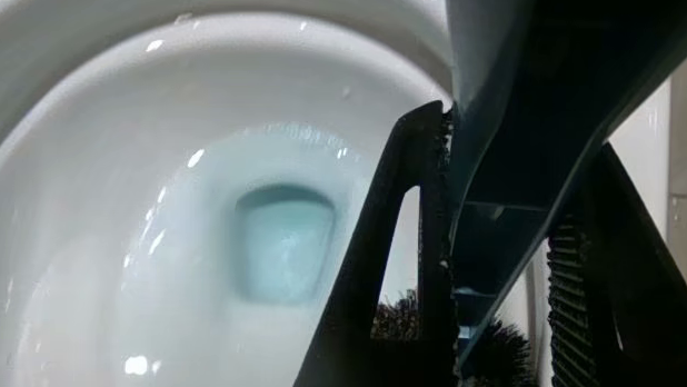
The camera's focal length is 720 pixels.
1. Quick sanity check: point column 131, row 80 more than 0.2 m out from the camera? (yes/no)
yes
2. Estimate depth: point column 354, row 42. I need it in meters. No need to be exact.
0.36 m
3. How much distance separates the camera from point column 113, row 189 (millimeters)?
384 mm
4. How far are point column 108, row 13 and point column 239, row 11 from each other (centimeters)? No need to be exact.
6 cm
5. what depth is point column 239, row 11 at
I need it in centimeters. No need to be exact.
36 cm
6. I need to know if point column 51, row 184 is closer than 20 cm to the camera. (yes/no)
no
